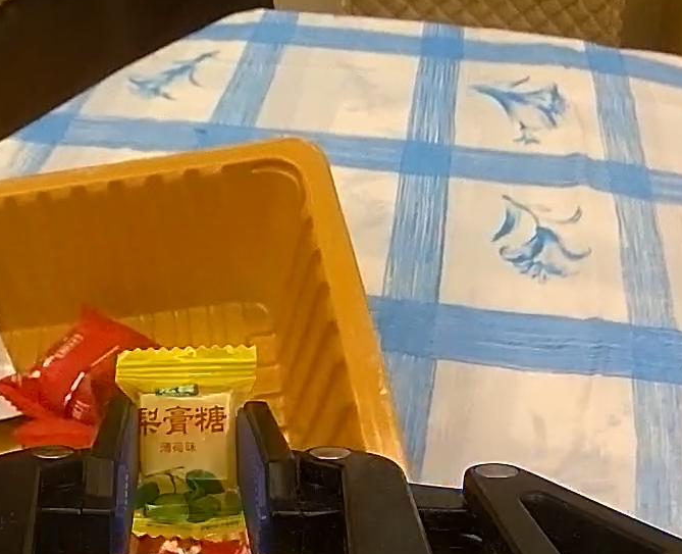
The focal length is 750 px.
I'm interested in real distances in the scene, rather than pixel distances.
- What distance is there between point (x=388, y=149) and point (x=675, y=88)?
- About 0.207 m.
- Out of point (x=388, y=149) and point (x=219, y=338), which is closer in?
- Point (x=219, y=338) is closest.
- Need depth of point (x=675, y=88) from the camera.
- 0.454 m, roughly.
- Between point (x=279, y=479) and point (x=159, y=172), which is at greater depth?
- Point (x=159, y=172).
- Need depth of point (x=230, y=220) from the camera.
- 0.311 m.
